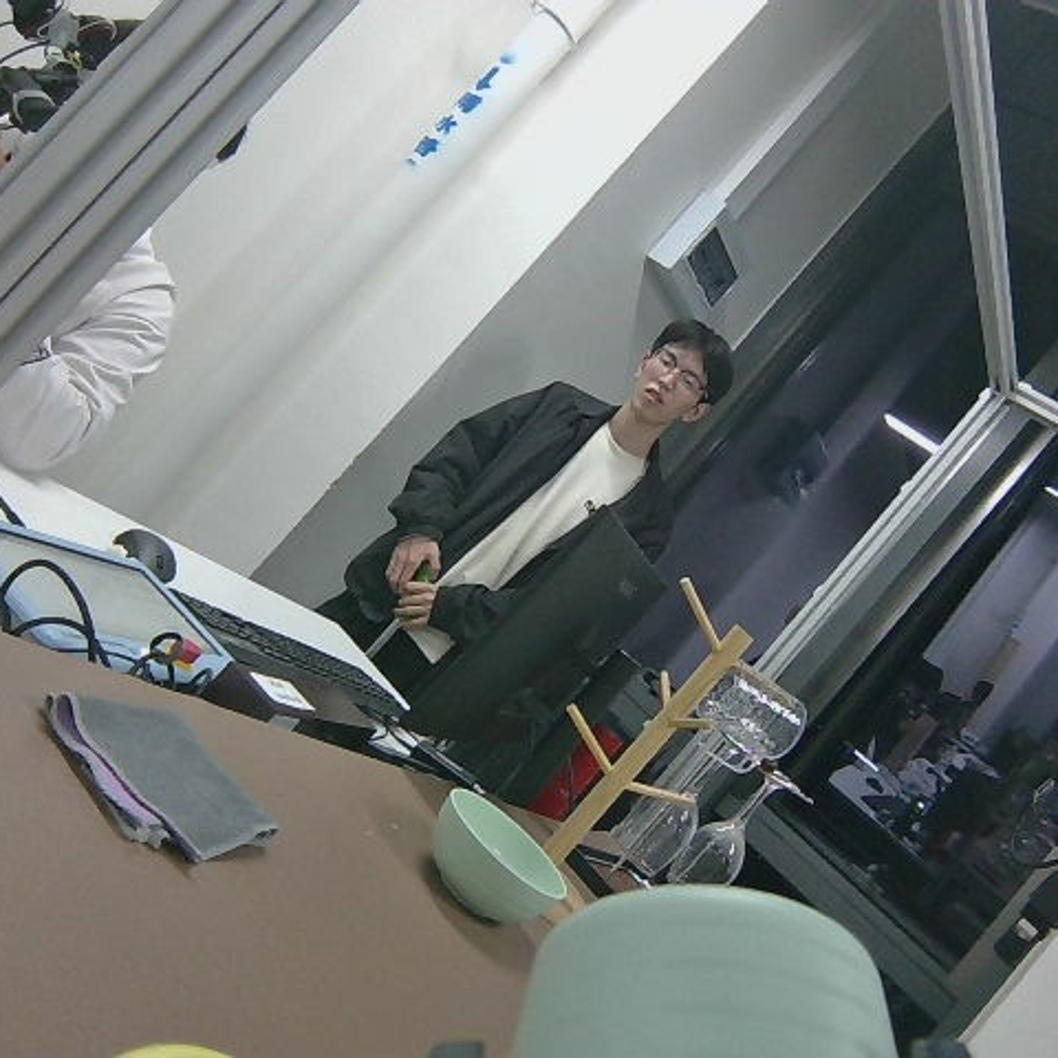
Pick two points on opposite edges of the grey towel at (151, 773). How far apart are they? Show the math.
Physical size ≈ 12.8 cm
Opposite edges: (87, 699), (221, 854)
Size in the image = √((221 - 87)² + (854 - 699)²) = 205 px
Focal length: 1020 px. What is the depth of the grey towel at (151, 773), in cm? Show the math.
Depth = focal length · physical size / size in the image = 1020 · 12.8 / 205 = 63.7 cm
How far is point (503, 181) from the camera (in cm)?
263.9
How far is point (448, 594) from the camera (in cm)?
197.6
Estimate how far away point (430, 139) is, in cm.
263.3
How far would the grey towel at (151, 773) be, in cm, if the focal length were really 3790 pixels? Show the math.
Depth = focal length · physical size / size in the image = 3790 · 12.8 / 205 = 236.6 cm
